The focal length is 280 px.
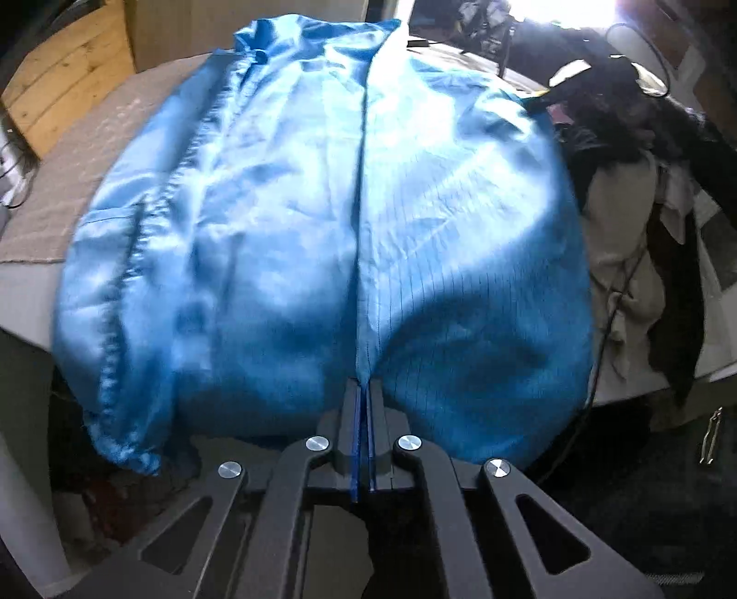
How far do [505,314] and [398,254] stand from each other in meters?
0.061

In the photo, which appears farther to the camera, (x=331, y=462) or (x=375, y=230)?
(x=375, y=230)

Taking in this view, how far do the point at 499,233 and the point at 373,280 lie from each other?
0.072 metres

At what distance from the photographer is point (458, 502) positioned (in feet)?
0.174

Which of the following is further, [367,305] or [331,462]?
[367,305]

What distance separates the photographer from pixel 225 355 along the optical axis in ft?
0.425

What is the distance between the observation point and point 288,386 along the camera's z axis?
13.1 centimetres

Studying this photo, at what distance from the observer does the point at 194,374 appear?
130 mm

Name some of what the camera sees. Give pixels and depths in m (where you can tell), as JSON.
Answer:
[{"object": "blue garment", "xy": [323, 240], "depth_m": 0.136}, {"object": "beige garment", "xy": [617, 258]}, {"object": "collar", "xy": [258, 51]}]

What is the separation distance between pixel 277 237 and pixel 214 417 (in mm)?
103

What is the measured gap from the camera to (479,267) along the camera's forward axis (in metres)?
0.126

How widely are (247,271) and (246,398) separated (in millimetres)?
64

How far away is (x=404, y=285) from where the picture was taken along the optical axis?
0.122 metres

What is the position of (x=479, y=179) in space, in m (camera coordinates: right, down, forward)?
(0.066, -0.075, 0.141)

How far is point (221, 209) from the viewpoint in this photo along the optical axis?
0.145m

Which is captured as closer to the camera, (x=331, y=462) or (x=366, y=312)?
(x=331, y=462)

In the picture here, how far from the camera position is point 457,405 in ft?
0.430

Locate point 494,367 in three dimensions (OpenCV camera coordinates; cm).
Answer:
(6.6, 2.9, 13.2)
